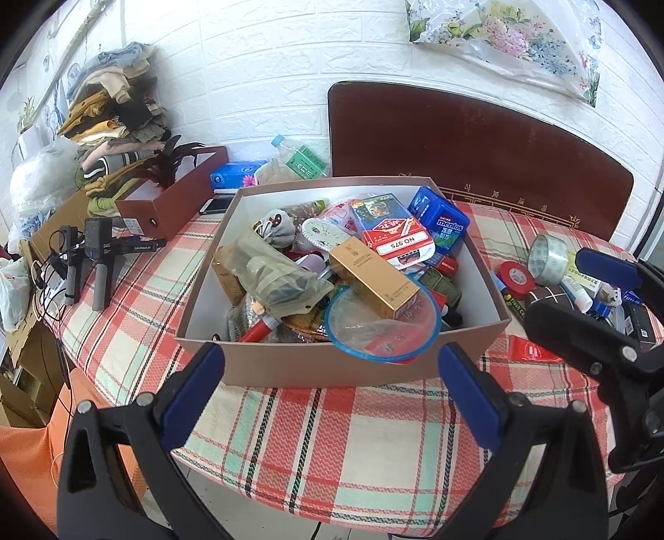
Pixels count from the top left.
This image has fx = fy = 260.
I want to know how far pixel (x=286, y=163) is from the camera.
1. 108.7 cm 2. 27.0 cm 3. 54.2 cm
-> 3.
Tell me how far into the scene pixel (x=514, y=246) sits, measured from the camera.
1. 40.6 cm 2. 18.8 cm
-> 1.
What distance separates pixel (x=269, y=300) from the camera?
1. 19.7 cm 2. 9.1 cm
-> 1.
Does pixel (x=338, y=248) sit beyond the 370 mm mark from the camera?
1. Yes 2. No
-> 2.
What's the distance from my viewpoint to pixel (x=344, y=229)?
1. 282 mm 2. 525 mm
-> 1.
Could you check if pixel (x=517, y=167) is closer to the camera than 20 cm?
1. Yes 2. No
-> 2.
